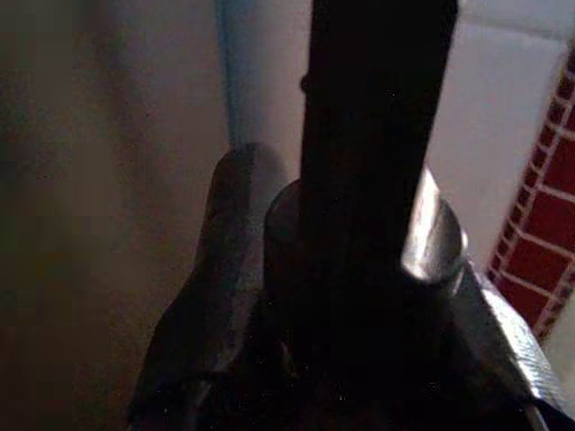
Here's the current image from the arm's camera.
In terms of distance from the camera, by what margin does point (x=252, y=106) exceed point (x=467, y=167)?
15.8 cm

In terms of distance from the camera, by what margin does point (x=562, y=149) exceed point (x=167, y=328)?
27.2 cm

Which lies at a shorter distance from the camera: point (x=422, y=393) or point (x=484, y=231)?
Point (x=422, y=393)

Report the depth value at point (x=489, y=300).
6.5 cm

Give me the direct distance from point (x=167, y=328) to point (x=489, y=300).
4.4 cm

Give an estimate of the distance between point (x=562, y=149) and point (x=467, y=167).
7.9 cm

